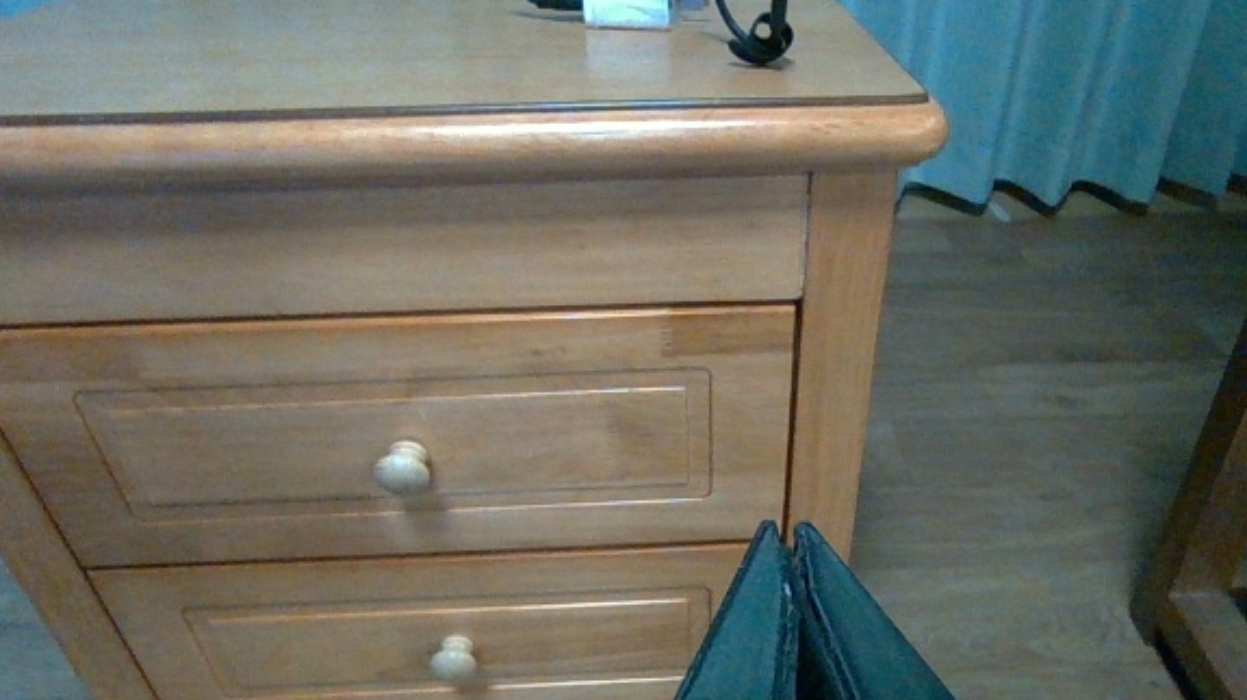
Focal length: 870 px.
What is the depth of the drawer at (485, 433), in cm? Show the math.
Actual span ≈ 37.1 cm
Edge pixels: (17, 449), (788, 424)
Span in the image = sqrt((788 - 17)^2 + (449 - 424)^2) = 771 px
Distance = focal length * actual span / span in the image = 870 * 37.1 / 771 = 41.9 cm
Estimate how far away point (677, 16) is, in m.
0.470
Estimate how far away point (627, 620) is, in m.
0.500
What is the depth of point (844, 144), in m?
0.338
